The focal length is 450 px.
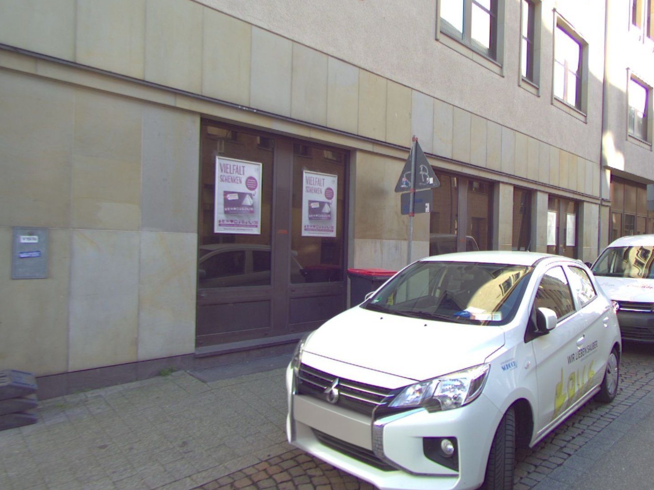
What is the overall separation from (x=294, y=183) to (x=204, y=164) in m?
1.27

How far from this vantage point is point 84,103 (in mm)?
4301

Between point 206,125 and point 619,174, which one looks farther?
point 619,174

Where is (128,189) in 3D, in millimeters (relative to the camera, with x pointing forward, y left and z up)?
(4576, 1983, 537)

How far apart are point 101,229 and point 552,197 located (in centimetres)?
1078

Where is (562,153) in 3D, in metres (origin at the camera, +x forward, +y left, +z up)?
(11.32, -6.06, 2.28)

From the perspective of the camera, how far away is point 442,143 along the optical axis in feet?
26.0

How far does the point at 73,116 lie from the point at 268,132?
2.21 meters

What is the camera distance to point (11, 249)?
3.96 metres

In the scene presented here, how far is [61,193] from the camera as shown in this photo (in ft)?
13.7

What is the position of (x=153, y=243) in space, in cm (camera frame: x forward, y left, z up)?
(474, 180, 1)

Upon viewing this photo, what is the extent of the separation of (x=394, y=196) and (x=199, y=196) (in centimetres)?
323

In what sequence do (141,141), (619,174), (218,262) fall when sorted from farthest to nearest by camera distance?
(619,174) → (218,262) → (141,141)

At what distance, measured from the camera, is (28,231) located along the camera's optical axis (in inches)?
159

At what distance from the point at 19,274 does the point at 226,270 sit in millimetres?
2232

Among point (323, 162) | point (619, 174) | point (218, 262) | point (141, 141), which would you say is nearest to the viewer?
point (141, 141)

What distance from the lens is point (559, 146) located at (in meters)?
11.2

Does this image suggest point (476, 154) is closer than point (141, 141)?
No

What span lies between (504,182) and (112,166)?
7.69 meters

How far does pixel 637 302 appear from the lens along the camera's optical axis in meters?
6.27

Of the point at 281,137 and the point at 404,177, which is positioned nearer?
the point at 281,137

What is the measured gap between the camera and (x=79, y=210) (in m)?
4.29

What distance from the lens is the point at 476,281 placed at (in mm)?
4521
